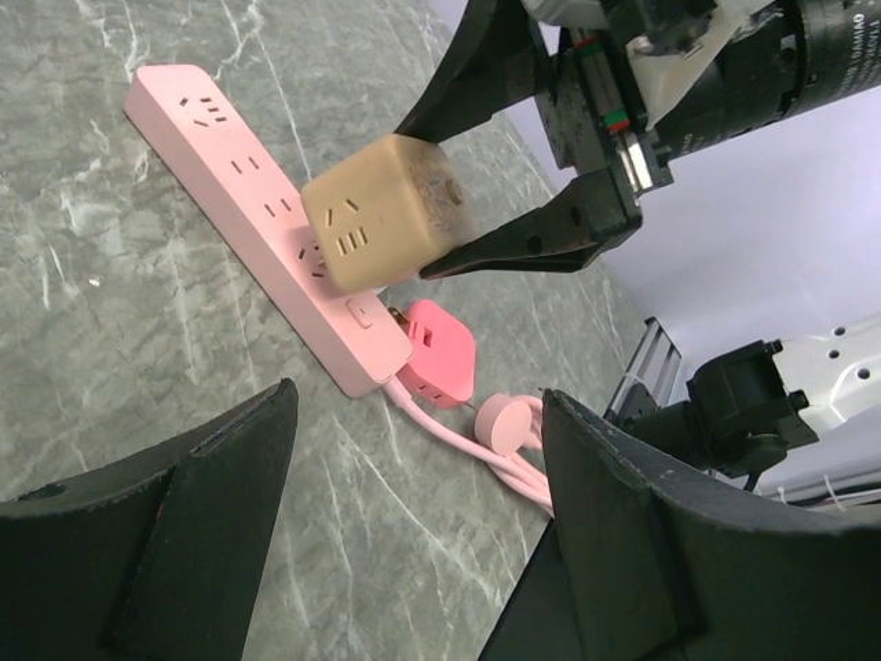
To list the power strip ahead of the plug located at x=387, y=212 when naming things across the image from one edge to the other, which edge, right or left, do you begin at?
left
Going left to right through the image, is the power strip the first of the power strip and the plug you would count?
yes
